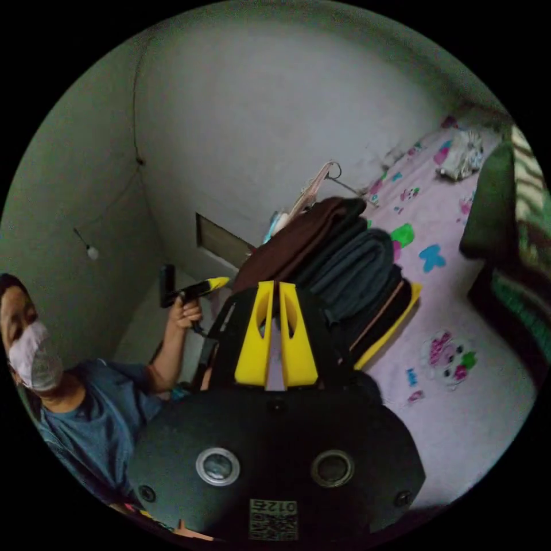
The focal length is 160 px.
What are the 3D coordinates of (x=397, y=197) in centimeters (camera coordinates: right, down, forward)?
(55.3, -37.7, 55.7)

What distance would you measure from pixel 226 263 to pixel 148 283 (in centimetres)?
243.6

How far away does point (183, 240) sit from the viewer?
8.005 feet

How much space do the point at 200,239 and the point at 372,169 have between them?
2.345 metres

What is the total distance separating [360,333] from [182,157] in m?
1.841

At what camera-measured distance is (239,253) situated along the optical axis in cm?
214.0

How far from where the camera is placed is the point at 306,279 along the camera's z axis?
24.0 centimetres

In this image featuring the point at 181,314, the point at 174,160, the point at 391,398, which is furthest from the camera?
the point at 174,160

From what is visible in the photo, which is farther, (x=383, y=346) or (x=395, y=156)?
(x=395, y=156)

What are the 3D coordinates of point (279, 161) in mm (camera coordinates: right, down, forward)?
(18, -817, 943)

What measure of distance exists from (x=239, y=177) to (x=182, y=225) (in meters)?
1.432

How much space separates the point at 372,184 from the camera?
83.0 centimetres

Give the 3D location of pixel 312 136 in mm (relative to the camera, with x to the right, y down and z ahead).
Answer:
(215, -859, 726)

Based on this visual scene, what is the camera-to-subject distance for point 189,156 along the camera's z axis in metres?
1.085

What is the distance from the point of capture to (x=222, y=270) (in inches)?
105.86

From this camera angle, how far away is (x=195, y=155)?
3.485ft

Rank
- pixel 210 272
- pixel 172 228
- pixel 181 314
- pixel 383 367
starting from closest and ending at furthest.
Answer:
pixel 383 367, pixel 181 314, pixel 172 228, pixel 210 272

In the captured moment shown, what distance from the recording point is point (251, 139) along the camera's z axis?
2.799 ft

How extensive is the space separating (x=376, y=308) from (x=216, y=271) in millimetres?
2912

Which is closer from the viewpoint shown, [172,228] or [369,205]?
[369,205]

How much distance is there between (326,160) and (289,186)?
13.50 inches

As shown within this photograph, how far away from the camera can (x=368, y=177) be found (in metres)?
0.803

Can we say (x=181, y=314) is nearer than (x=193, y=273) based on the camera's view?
Yes
